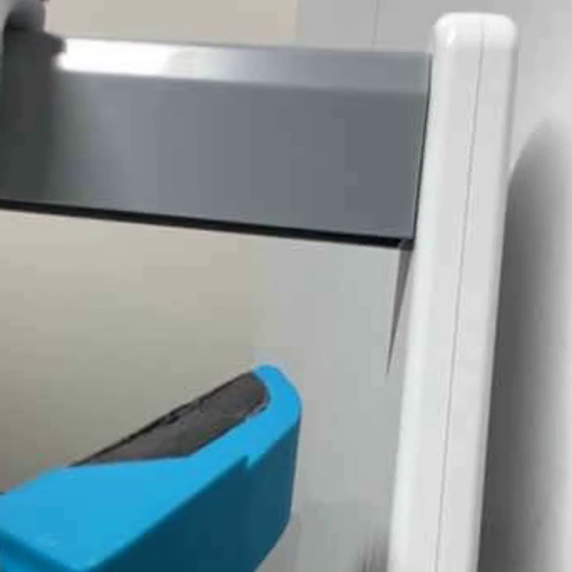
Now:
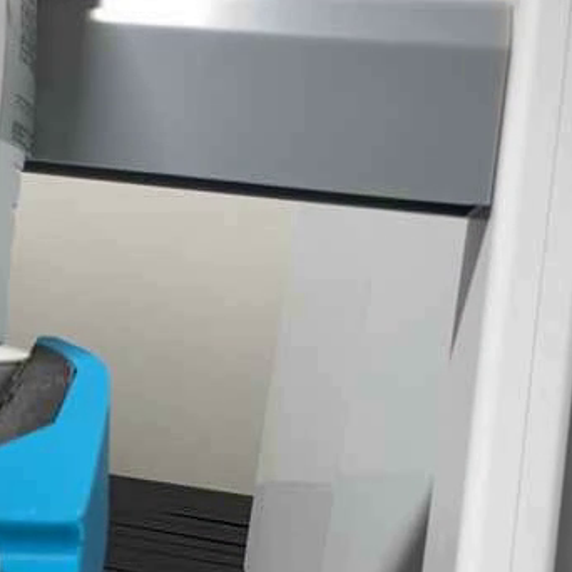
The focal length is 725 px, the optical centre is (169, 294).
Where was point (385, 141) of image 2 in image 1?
[318, 178]
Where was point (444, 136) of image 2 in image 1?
[371, 174]
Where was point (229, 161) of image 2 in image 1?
[177, 197]
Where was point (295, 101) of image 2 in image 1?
[236, 142]
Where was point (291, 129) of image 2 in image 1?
[233, 168]
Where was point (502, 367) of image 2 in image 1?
[424, 385]
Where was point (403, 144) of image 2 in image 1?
[335, 181]
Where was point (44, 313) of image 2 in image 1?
[30, 347]
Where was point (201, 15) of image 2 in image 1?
[151, 64]
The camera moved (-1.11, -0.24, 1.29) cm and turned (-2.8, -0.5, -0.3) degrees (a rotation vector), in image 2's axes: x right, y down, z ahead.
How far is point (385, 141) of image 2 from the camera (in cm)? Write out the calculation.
In image 1: (318, 178)
Lens distortion: small
Corrected for the turn = (318, 178) rotated by (2.8, 0.5, 0.3) degrees = (327, 142)
Disparity in x = 327 - 385 = -58 px
Pixels from centre = 327 - 169 = 158 px
Depth = (focal length * move right - pixels from centre * move ahead) / disparity = (725 * (-1.11) - 158 * 1.29) / (-58) = (-804.75 - 203.82) / (-58) = -1008.57 / (-58) = 17.4 cm
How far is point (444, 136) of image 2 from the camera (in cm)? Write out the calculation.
In image 1: (371, 174)
Lens distortion: small
Corrected for the turn = (371, 174) rotated by (2.8, 0.5, 0.3) degrees = (380, 138)
Disparity in x = 380 - 444 = -64 px
Pixels from centre = 380 - 169 = 211 px
Depth = (focal length * move right - pixels from centre * move ahead) / disparity = (725 * (-1.11) - 211 * 1.29) / (-64) = (-804.75 - 272.19) / (-64) = -1076.94 / (-64) = 16.8 cm
